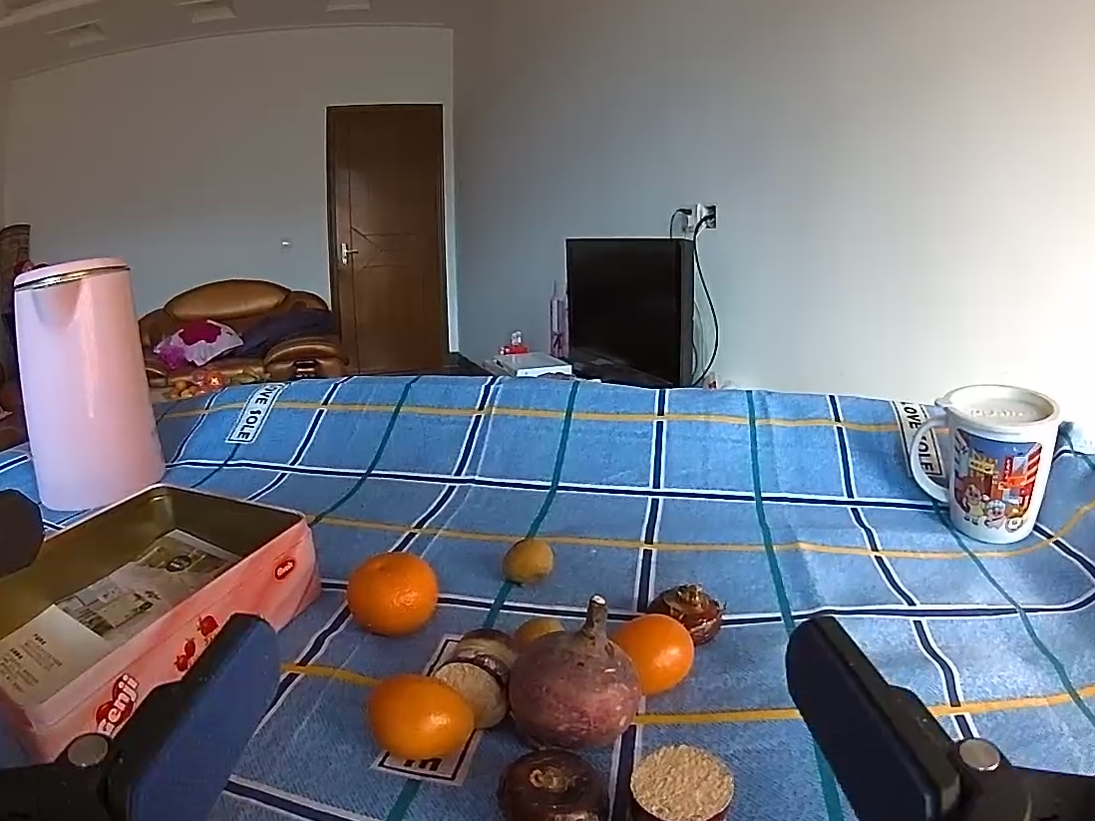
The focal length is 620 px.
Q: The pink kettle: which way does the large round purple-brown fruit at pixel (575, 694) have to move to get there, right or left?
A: Left.
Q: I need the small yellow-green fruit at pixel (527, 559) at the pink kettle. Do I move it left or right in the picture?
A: Left.
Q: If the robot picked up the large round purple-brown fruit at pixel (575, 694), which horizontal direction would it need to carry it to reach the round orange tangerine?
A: Left.
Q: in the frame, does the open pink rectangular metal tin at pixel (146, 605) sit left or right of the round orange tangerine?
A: Left.
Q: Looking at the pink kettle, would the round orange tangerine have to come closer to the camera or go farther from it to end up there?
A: Farther.
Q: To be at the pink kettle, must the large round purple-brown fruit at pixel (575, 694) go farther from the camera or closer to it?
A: Farther.
